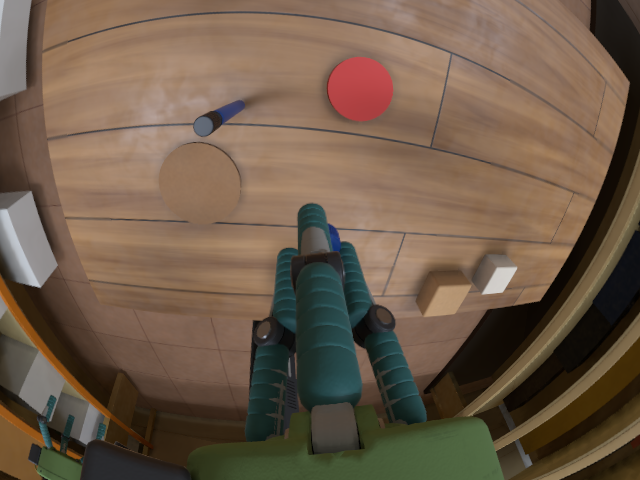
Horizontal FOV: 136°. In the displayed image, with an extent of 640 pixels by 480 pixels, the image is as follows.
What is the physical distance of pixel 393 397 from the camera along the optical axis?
0.081m

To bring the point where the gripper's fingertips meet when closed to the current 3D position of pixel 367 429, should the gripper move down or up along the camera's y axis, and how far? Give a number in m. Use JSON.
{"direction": "down", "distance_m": 0.025}

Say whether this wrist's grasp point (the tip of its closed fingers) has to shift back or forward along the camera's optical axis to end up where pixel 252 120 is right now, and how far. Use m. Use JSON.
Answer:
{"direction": "forward", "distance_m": 0.120}

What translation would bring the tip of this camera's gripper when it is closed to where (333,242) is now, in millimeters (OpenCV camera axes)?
(8, -6, -1)

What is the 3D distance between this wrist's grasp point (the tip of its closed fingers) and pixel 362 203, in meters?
0.204

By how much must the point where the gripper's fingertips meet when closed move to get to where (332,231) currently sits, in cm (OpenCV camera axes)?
(0.8, -1.2, -0.1)

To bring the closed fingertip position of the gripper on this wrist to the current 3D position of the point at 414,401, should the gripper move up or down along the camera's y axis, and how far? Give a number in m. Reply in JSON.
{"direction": "down", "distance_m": 0.049}

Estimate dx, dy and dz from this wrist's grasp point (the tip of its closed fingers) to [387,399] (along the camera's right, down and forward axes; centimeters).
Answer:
(2.6, 4.9, -5.0)

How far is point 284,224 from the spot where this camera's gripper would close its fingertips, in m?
0.200

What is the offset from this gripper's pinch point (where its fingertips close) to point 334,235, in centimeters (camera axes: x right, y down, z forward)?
(0.9, -1.0, -0.3)

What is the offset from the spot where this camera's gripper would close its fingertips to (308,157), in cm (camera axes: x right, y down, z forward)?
(-1.1, -9.7, 15.1)

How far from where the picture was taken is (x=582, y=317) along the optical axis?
135.9cm

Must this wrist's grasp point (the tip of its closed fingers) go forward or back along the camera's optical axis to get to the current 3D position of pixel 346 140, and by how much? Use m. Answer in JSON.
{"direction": "forward", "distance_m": 0.145}

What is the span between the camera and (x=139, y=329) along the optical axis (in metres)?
1.524

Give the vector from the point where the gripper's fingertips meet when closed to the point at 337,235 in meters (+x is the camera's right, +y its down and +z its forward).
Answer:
(0.011, -0.010, 0.000)

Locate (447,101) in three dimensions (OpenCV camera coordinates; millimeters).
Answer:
(147, -160, 259)

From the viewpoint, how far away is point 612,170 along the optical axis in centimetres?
119.4
